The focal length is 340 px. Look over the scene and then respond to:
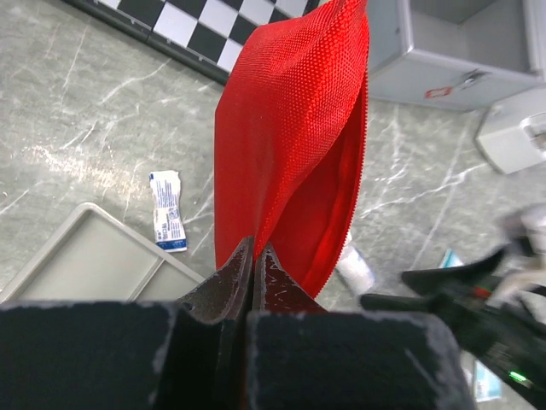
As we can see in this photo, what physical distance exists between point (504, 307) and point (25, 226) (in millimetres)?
418

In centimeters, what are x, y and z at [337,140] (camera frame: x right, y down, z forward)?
(3.0, -3.1, 15.4)

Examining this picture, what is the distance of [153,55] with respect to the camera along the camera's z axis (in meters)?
0.36

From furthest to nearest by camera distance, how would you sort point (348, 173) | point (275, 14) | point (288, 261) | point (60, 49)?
point (275, 14), point (60, 49), point (288, 261), point (348, 173)

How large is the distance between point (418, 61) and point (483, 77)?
0.10 meters

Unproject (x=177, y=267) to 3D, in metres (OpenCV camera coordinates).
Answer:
(-0.090, 0.057, 0.316)

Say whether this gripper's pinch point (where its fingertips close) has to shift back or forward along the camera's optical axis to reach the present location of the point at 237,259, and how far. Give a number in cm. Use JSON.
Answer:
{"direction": "back", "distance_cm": 3.4}

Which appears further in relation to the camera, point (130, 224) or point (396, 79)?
point (396, 79)

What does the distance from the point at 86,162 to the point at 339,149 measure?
271 mm

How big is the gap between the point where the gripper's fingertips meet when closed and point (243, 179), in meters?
0.03

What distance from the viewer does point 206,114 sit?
0.38 meters

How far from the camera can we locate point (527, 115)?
1.631 feet

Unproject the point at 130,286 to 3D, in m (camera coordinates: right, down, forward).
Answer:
(-0.139, 0.079, 0.329)

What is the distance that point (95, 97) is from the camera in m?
0.33

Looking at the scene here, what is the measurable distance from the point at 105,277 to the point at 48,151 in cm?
13.0

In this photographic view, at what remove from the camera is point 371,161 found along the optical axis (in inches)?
18.20

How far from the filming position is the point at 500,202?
1.863 ft

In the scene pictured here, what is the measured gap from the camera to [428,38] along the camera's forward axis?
52.6 cm

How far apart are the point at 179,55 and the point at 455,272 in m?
0.37

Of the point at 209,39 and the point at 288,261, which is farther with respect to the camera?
the point at 209,39

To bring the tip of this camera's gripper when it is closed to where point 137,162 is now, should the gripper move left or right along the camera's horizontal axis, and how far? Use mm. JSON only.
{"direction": "left", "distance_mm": 132}

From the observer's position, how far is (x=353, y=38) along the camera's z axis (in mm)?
108

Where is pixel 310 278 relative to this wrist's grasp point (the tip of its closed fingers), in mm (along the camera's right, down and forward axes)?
(26, 20, 26)

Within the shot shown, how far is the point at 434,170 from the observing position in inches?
20.10

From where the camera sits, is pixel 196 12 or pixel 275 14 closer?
pixel 196 12

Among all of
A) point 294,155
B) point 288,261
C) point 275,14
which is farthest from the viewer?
point 275,14

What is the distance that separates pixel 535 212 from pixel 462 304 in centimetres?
8.6
